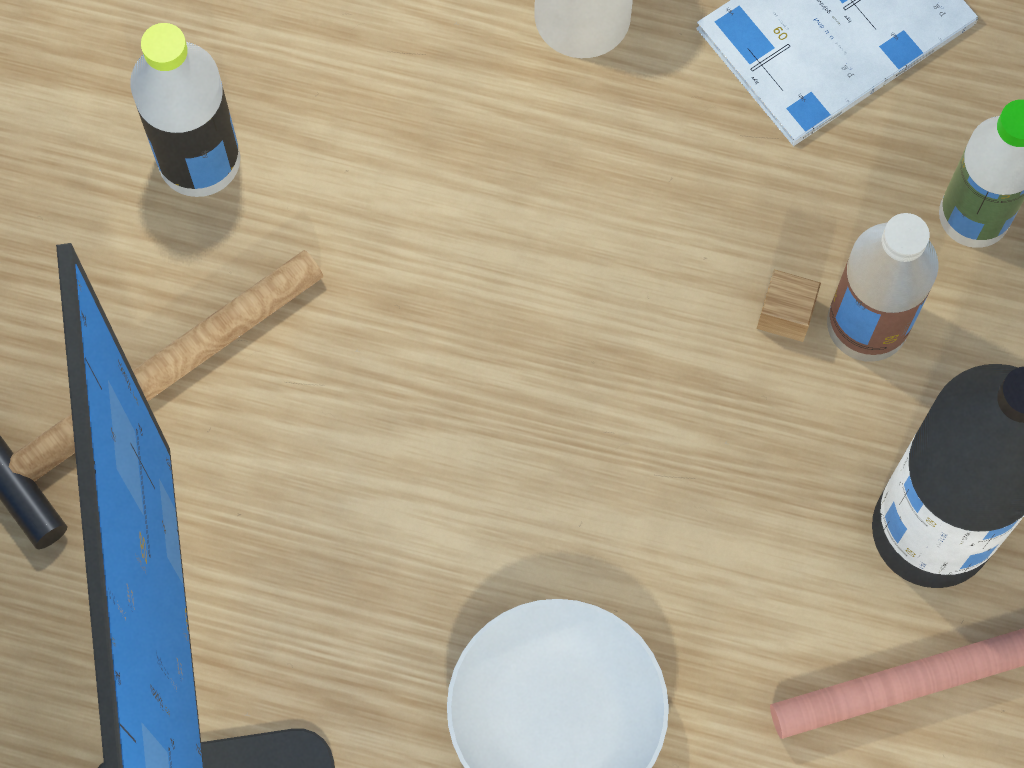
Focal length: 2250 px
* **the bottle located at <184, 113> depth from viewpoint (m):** 1.6
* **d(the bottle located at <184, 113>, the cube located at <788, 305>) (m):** 0.5
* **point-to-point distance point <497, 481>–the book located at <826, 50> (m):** 0.4
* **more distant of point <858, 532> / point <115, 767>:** point <858, 532>
